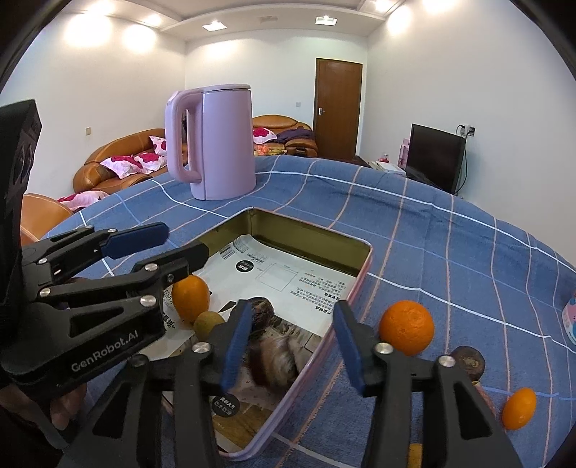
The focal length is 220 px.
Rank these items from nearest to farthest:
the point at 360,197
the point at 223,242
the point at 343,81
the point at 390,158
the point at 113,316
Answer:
the point at 113,316 < the point at 223,242 < the point at 360,197 < the point at 390,158 < the point at 343,81

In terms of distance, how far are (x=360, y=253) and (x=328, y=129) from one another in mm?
4220

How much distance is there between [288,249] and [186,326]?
0.463 ft

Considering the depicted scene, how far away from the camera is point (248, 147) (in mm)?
376

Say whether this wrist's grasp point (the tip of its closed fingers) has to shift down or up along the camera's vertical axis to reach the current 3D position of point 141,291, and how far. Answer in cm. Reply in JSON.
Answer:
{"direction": "up", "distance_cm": 1.7}

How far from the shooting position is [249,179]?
0.410 meters

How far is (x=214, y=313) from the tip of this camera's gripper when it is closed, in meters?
0.065

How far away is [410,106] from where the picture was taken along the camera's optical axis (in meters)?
1.781

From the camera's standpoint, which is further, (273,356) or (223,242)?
(223,242)

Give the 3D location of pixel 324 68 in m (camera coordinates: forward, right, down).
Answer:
(3.027, 0.615, -3.276)

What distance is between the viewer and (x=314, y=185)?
0.385 meters

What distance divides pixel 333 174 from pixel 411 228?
0.167m

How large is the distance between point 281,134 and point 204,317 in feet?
11.535

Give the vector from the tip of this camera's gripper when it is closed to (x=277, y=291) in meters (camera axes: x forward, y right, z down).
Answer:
(0.078, -0.013, 0.004)

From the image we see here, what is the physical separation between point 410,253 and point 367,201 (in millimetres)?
118

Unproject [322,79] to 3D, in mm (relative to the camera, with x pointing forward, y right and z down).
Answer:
(3158, 590, -3083)

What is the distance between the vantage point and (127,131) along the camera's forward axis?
225.7 cm

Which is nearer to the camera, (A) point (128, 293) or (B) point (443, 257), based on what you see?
(A) point (128, 293)

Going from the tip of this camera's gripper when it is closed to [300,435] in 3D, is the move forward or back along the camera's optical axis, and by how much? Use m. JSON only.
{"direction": "back", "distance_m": 0.028}

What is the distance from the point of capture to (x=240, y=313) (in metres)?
0.100

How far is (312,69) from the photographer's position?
304.9 centimetres

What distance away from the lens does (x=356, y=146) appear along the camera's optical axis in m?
3.885

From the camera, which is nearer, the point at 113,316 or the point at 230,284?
the point at 113,316

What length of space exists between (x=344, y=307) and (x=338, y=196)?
11.24 inches

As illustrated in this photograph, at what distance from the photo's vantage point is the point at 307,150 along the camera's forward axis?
9.811 ft

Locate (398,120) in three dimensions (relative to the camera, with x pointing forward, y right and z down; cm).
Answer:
(213.0, 131.5, -155.5)

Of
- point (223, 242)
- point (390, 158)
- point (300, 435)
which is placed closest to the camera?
point (300, 435)
